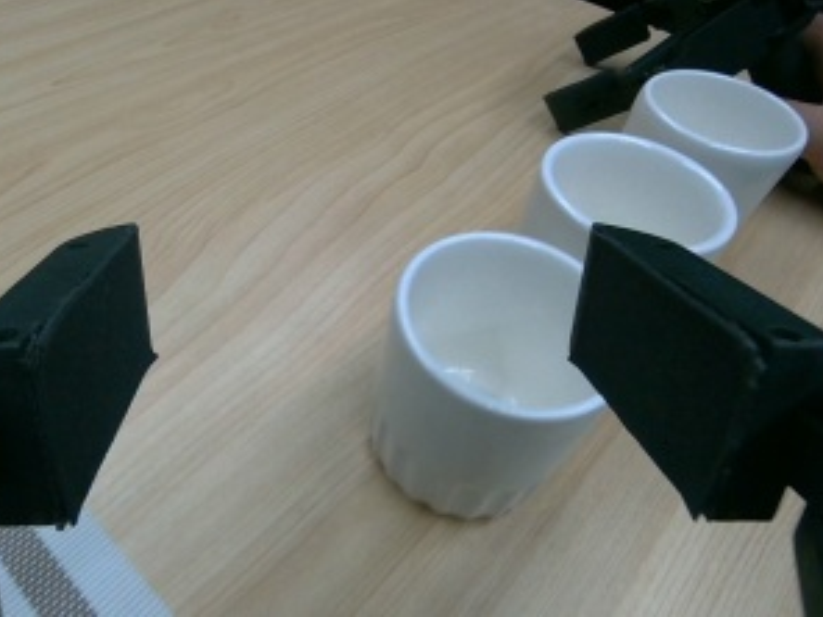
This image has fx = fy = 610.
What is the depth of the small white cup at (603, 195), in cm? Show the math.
Actual size ~ 6.7 cm
Endpoints: (532, 195), (729, 195)
Apparent size = 729 - 532 = 197 px
Distance = focal length * actual size / apparent size = 610 * 6.7 / 197 = 20.7 cm
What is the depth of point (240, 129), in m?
0.327
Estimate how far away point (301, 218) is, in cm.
28.3
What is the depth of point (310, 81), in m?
0.364
